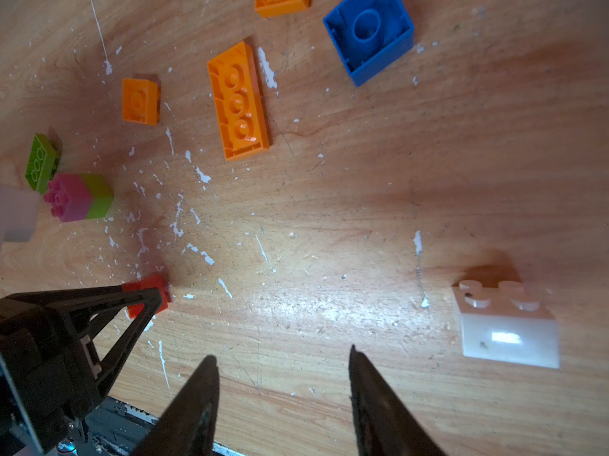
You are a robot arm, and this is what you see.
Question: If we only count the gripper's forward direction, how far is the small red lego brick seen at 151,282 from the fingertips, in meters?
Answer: 0.129 meters

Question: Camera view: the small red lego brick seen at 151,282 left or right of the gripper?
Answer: left

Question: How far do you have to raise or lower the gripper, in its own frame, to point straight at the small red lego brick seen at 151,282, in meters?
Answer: 0.068 meters down

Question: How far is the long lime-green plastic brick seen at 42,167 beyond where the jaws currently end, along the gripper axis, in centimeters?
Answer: 23.5 centimeters

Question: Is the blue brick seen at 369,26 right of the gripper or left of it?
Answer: right

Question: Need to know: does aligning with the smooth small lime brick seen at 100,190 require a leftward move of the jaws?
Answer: yep

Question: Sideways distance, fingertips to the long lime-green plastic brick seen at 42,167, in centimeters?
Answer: 29.2 centimeters left

